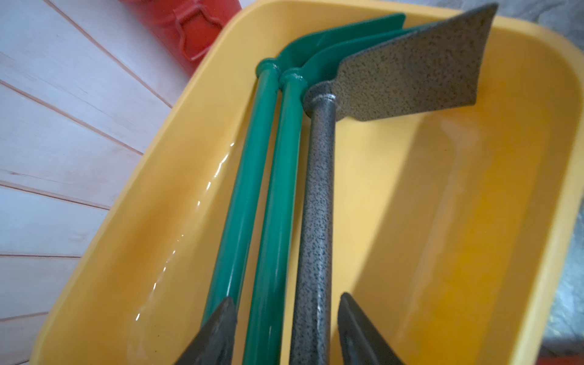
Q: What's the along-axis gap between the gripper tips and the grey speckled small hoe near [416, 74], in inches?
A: It's 3.1 in.
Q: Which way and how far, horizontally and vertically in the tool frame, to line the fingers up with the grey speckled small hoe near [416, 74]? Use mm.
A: The gripper should go 80 mm right and 89 mm up.
